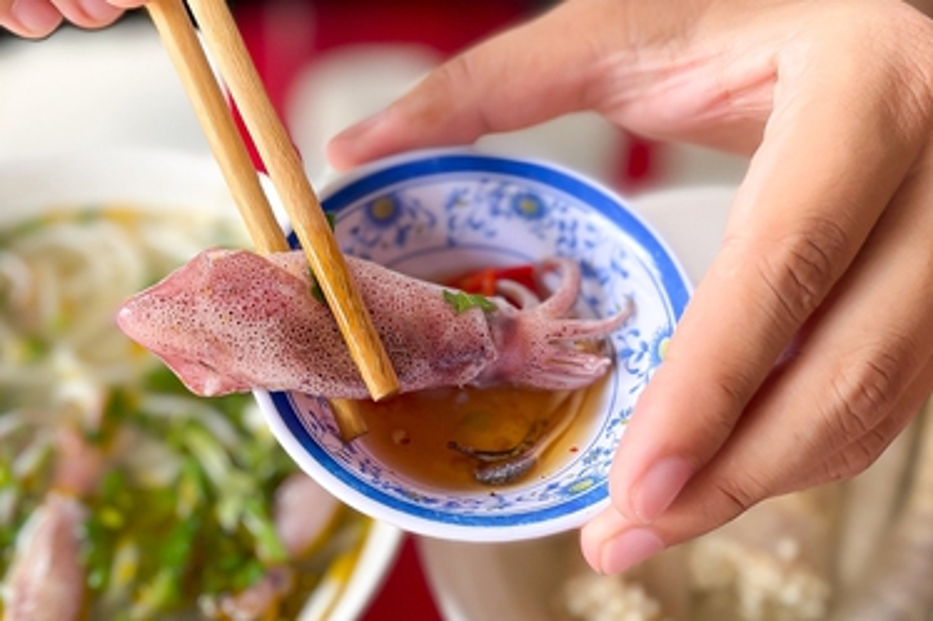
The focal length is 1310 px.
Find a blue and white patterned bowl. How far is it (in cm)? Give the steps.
Location: (492, 235)
Endpoints: (432, 534), (542, 165)
Apparent size = √((542 − 432)² + (534 − 165)²) = 385 px
Physical size ≈ 8.2 cm
Depth = focal length × physical size / apparent size = 1310 × 8.2 / 385 = 27.9 cm
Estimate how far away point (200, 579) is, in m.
0.317
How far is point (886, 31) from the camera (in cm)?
25.5
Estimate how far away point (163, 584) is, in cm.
31.3
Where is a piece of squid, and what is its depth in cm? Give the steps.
Location: (407, 315)
Endpoints: (118, 320), (602, 340)
Apparent size = √((602 − 118)² + (340 − 320)²) = 484 px
Physical size ≈ 9.3 cm
Depth = focal length × physical size / apparent size = 1310 × 9.3 / 484 = 25.2 cm
